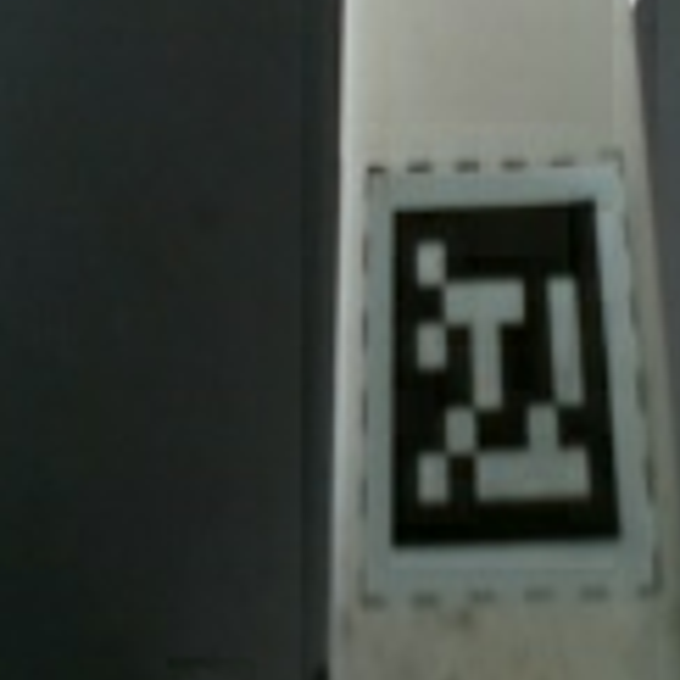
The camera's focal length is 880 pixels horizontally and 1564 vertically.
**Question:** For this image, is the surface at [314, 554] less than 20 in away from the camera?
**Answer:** yes

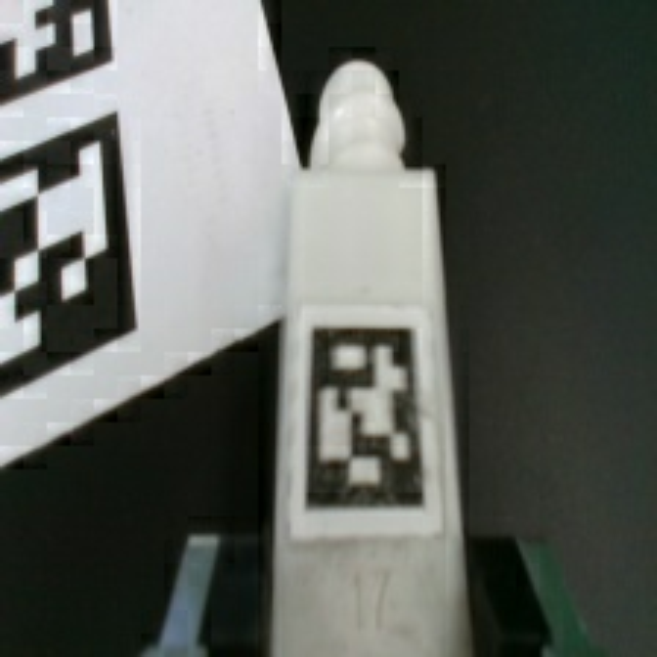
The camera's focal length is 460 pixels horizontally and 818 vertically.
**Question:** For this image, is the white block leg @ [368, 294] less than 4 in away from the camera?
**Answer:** yes

